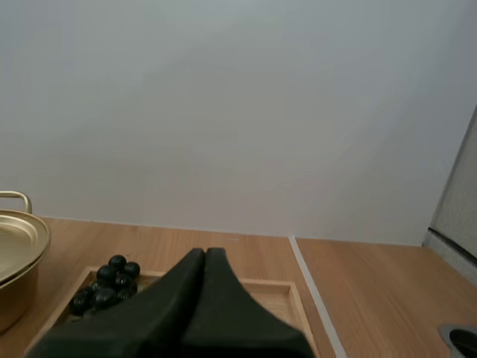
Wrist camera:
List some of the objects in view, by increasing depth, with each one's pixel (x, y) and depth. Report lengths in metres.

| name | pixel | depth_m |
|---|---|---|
| gold metal pot | [24, 238] | 0.317 |
| gold pot lid | [24, 236] | 0.318 |
| wooden tray | [282, 299] | 0.359 |

